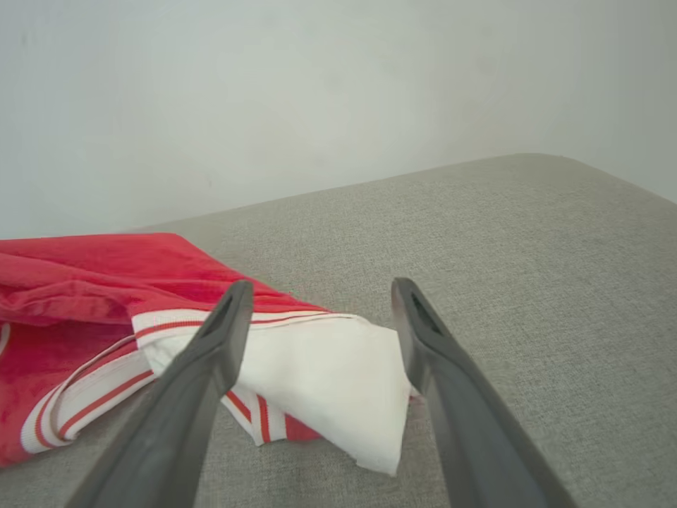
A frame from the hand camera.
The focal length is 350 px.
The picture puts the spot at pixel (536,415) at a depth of 6.2 inches.
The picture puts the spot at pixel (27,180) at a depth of 22.1 inches.
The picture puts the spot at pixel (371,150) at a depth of 23.5 inches.
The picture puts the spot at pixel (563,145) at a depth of 24.4 inches.
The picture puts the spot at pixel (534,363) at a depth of 7.1 inches.
